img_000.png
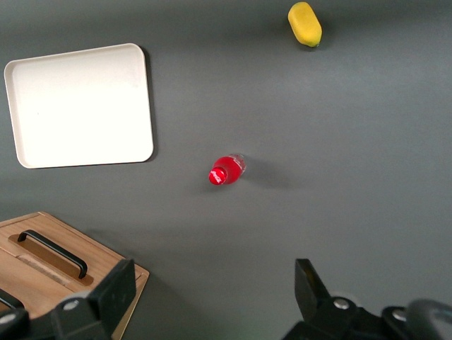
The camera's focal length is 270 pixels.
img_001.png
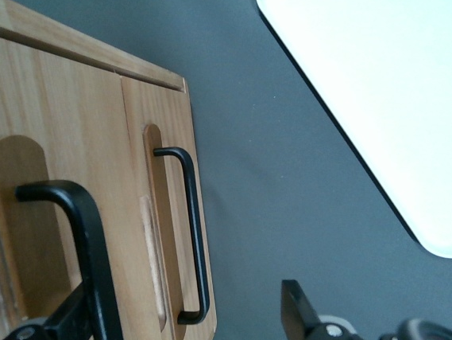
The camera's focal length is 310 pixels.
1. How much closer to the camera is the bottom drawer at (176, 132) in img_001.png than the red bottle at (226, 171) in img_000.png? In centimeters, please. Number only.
11.4
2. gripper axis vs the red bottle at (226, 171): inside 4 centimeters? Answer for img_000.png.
Yep.
